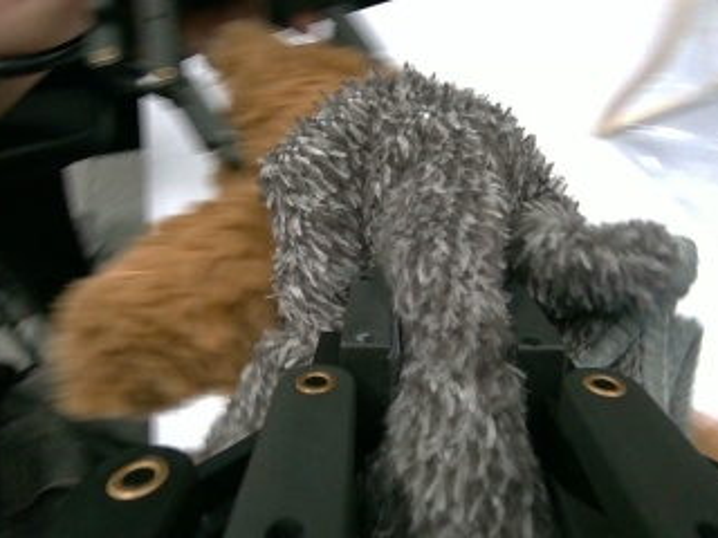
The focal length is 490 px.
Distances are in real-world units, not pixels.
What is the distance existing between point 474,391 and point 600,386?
0.018 m

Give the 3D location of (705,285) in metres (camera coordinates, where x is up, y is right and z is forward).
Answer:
(-0.009, 0.175, 0.237)

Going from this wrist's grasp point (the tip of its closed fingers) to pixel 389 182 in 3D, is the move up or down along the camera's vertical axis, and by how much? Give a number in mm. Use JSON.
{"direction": "up", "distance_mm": 24}

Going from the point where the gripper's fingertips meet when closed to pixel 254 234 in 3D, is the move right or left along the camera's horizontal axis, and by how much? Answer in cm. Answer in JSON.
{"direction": "left", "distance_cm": 4.4}

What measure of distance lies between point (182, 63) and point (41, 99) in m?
0.286

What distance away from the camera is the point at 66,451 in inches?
11.71

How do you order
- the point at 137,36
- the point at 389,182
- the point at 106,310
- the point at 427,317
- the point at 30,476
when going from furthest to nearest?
the point at 30,476, the point at 137,36, the point at 106,310, the point at 389,182, the point at 427,317

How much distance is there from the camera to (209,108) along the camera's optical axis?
0.186 metres

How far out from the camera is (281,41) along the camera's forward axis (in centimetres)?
20.0

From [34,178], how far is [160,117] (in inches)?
4.21

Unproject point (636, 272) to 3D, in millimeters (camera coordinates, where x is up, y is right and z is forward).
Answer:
(-1, 48, 82)

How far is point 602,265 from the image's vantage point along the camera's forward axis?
0.274 feet

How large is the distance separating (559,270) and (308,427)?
54mm

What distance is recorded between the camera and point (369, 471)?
7.0 cm

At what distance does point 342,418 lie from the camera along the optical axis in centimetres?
6.2

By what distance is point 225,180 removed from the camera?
0.587ft

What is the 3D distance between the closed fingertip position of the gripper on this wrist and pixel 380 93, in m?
0.050

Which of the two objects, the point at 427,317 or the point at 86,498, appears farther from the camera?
the point at 427,317

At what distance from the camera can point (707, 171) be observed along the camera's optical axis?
11.14 inches

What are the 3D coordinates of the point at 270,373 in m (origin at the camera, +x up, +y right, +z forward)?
(-0.020, -0.017, 0.093)

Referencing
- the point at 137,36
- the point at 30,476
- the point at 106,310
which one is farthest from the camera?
the point at 30,476

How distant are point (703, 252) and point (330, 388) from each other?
262 mm

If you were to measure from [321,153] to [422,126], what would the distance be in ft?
0.071

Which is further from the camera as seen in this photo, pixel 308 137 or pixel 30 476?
pixel 30 476

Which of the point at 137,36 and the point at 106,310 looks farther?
the point at 137,36

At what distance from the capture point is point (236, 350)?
12.9 cm

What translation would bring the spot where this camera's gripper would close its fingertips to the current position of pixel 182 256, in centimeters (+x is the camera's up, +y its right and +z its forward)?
(1.0, -6.0, 1.8)
